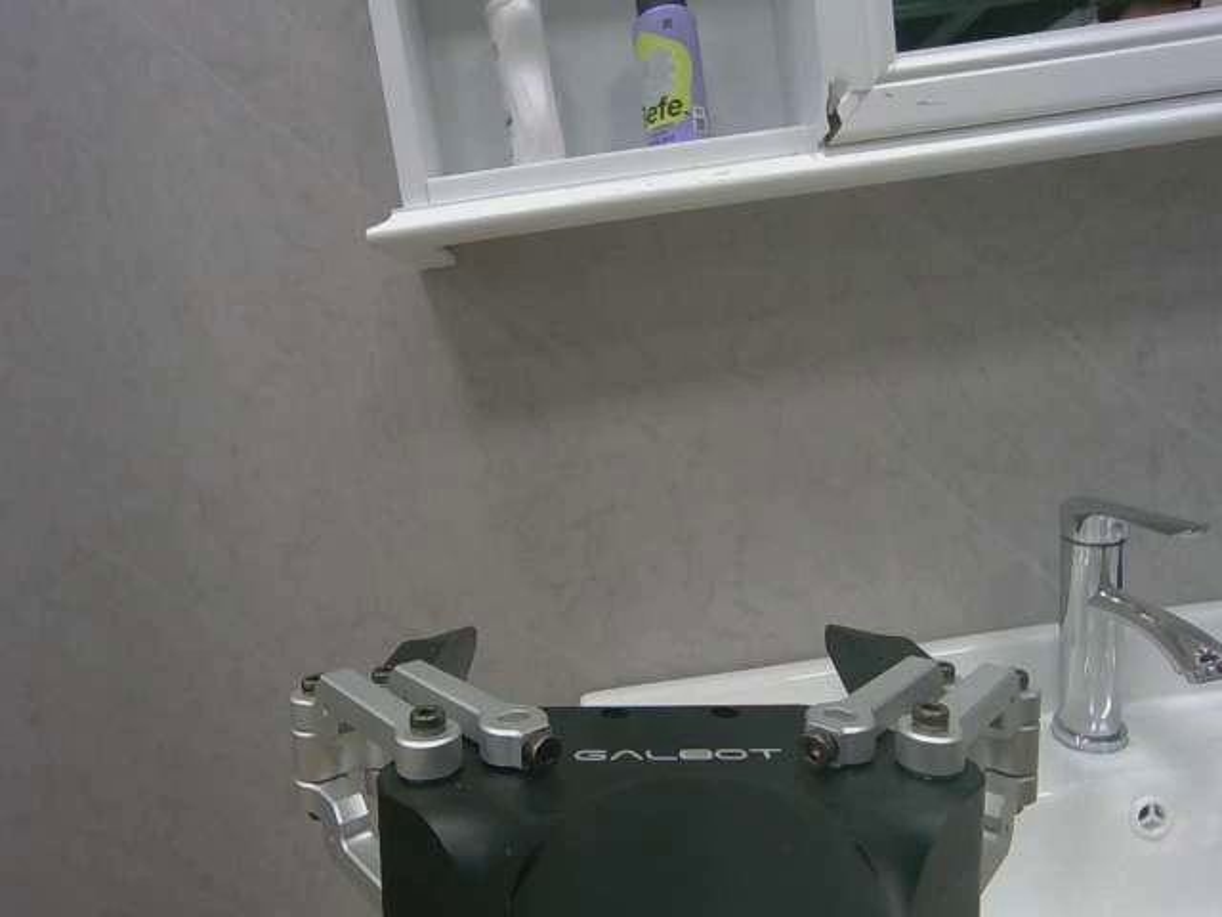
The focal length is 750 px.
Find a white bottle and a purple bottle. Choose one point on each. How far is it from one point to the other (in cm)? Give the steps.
White bottle: pixel (537, 90), depth ≈ 50.7 cm
Purple bottle: pixel (663, 33), depth ≈ 50.0 cm
Offset in the image plane ≈ 9.2 cm
Depth offset = 50.7 - 50.0 = 0.7 cm
Distance = √(offset in the image plane² + depth offset²) = √(9.2² + 0.7²) = 9.2 cm
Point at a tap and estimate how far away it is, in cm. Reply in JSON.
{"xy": [1089, 721], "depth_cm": 57.2}
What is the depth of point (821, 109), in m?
0.476
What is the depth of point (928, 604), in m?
0.638
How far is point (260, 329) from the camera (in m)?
0.596
